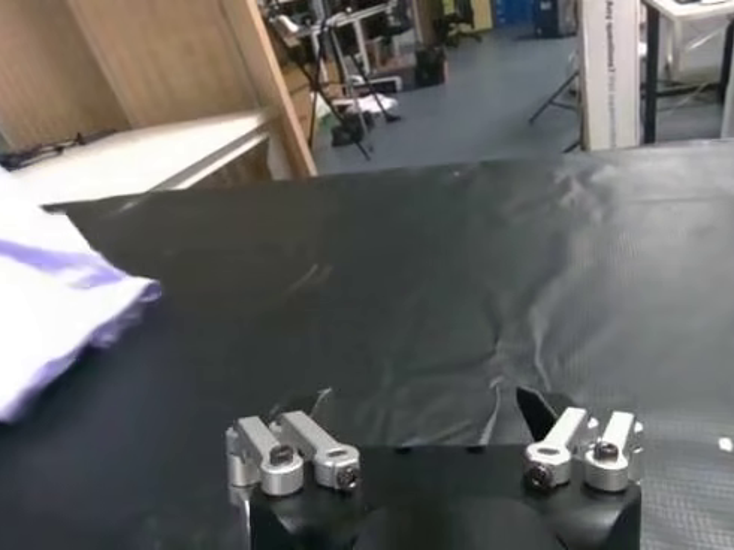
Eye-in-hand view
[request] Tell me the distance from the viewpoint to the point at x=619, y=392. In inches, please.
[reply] 10.1 inches
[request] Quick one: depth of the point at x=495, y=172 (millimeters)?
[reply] 553 millimeters
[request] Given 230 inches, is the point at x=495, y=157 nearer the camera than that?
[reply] yes
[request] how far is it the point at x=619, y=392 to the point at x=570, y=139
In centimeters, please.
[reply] 284.5 centimeters
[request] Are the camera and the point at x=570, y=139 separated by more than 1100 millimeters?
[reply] yes
